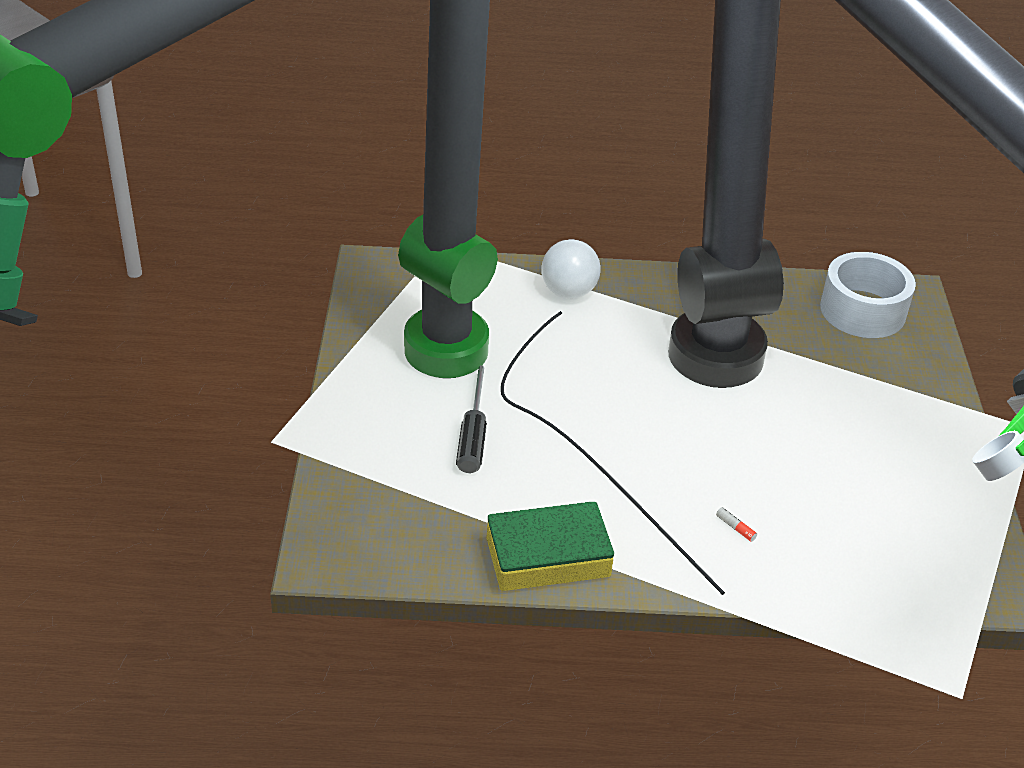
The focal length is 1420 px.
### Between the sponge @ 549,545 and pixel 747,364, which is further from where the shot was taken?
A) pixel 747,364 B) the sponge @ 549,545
A

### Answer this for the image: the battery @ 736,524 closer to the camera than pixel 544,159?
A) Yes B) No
A

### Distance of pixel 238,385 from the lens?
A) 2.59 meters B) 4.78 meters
A

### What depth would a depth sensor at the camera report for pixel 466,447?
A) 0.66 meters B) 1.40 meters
B

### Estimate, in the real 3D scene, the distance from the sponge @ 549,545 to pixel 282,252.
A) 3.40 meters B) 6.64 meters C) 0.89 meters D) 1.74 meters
D

